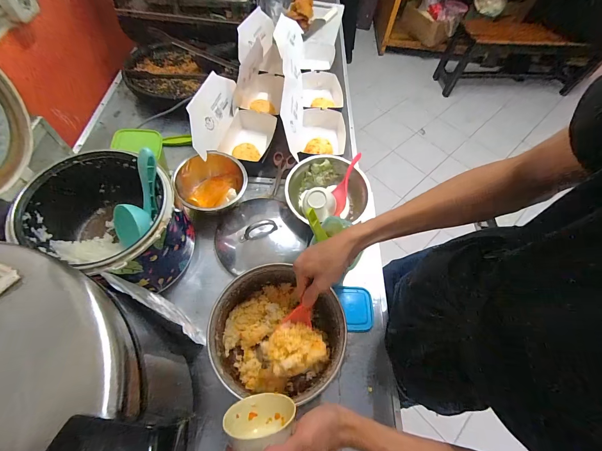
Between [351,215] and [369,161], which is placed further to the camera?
[369,161]

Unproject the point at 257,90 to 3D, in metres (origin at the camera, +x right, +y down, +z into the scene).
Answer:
(-0.151, -0.464, 0.974)

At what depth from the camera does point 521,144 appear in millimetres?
2163

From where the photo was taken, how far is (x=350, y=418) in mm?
360

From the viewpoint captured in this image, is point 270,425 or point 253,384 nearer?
point 270,425

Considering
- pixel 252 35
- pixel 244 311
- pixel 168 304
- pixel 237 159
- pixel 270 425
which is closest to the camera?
pixel 270 425

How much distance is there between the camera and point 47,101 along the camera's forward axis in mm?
940

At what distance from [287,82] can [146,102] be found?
0.425 metres

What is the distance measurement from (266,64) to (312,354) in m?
0.899

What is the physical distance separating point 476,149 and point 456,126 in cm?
28.6

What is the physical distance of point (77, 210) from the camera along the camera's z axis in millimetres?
589

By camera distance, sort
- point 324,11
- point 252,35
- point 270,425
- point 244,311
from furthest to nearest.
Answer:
point 324,11 → point 252,35 → point 244,311 → point 270,425

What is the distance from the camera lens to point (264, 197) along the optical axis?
29.98 inches

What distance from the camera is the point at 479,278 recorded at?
0.420 meters

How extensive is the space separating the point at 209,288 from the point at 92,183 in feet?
1.076

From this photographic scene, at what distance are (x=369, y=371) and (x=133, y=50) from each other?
3.993ft

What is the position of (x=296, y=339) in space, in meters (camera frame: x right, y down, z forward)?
(-0.008, 0.179, 0.443)

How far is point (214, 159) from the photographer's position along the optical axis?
2.506ft

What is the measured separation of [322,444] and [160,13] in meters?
1.237

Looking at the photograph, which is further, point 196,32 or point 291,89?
point 196,32

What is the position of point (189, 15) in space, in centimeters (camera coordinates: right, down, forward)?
(-37.4, -70.9, 95.3)

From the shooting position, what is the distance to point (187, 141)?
81.9cm

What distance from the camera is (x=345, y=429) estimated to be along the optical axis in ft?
1.149
